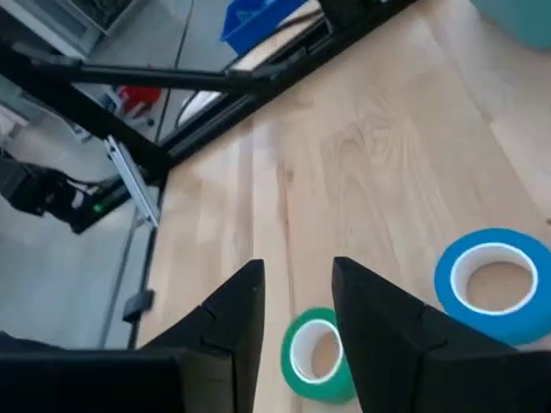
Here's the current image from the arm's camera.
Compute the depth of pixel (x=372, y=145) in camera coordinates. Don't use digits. Thirty-five centimetres.
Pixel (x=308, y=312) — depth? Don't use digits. Twenty-eight centimetres.
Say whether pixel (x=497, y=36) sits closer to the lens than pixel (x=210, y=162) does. Yes.
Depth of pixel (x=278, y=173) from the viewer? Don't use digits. Forty-two centimetres.
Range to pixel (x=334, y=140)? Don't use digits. Thirty-nine centimetres.
